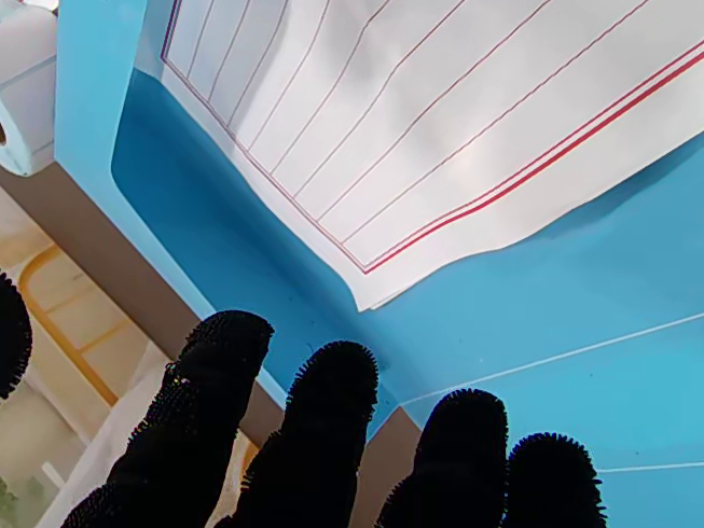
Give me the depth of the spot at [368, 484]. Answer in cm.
Maybe 44.3 cm.
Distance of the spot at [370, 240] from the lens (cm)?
Roughly 27.4 cm.
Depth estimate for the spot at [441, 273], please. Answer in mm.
It's roughly 266 mm from the lens.
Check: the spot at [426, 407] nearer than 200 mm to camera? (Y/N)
N
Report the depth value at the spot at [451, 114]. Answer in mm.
Its depth is about 211 mm.
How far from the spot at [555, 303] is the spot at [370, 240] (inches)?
Estimated: 3.1 in.
